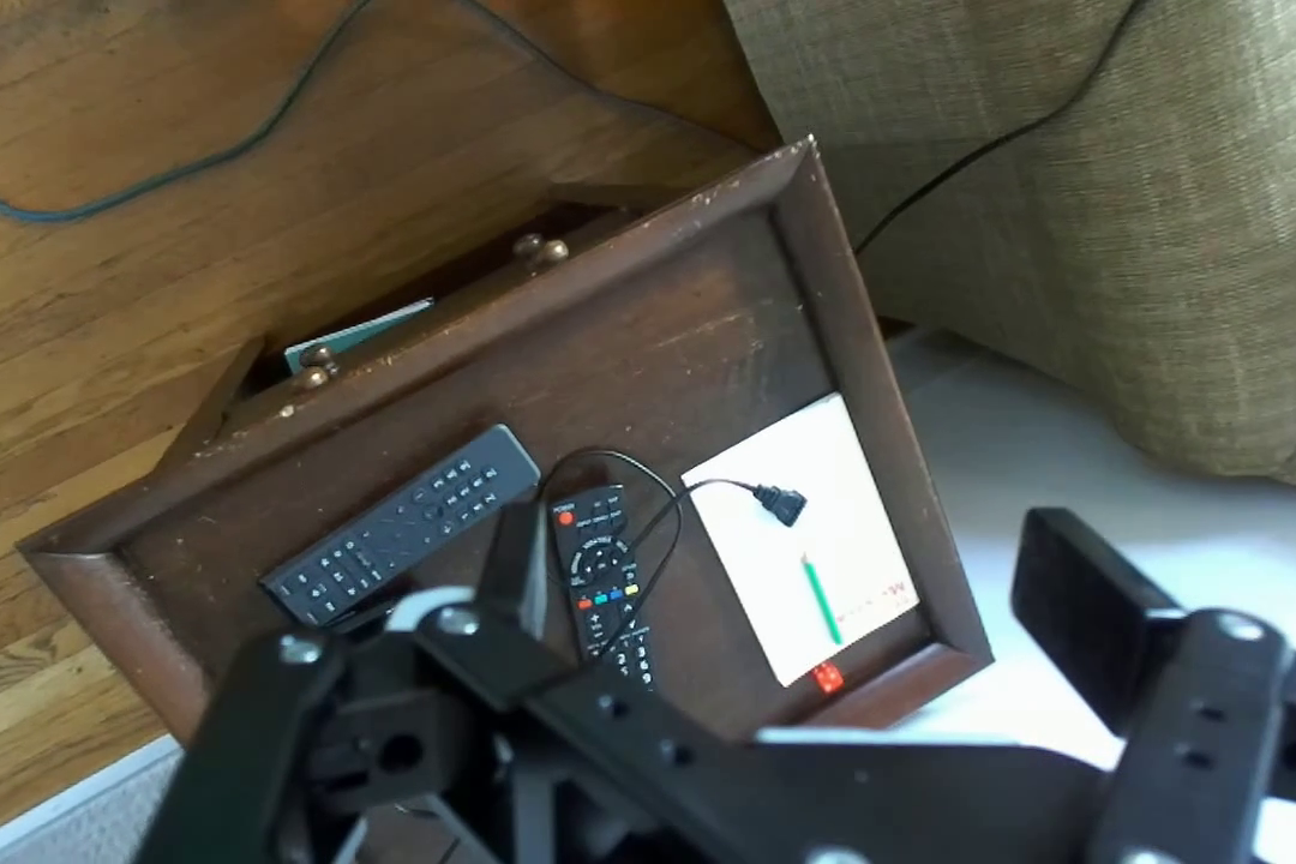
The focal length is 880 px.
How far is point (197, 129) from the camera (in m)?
1.06
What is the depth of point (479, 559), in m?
0.57
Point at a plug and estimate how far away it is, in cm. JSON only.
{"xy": [778, 499], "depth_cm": 59.8}
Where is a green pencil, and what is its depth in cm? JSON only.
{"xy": [810, 568], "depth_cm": 63.3}
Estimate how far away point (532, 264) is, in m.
0.62
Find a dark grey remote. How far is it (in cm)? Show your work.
Pixel: (485, 475)
Endpoints: (285, 608), (524, 450)
Apparent span = sqrt((524 - 285)^2 + (608 - 450)^2) = 287 px
True span: about 17.3 cm
Depth = focal length * true span / apparent span = 880 * 17.3 / 287 = 53.0 cm
